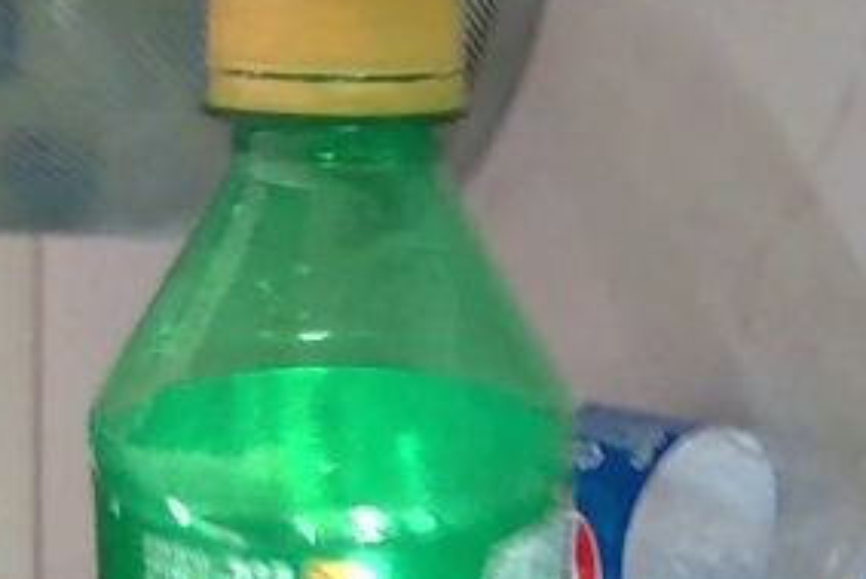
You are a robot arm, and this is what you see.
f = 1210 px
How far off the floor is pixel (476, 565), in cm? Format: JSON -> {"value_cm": 16.4}
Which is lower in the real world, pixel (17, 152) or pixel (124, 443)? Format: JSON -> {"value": "pixel (17, 152)"}
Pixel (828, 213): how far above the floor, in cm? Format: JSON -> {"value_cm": 0.0}
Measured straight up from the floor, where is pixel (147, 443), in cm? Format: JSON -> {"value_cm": 19.4}
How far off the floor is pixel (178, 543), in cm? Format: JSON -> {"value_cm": 19.2}
